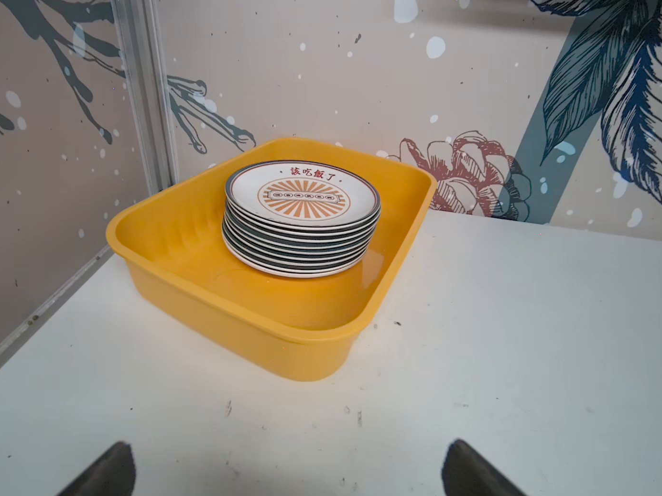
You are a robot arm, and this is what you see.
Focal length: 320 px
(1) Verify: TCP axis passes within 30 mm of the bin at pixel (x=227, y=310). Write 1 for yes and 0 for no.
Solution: 0
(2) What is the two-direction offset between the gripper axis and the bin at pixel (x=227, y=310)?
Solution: left 38 mm, down 32 mm
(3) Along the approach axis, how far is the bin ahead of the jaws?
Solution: 123 mm
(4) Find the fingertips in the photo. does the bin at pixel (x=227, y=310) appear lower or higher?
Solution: higher
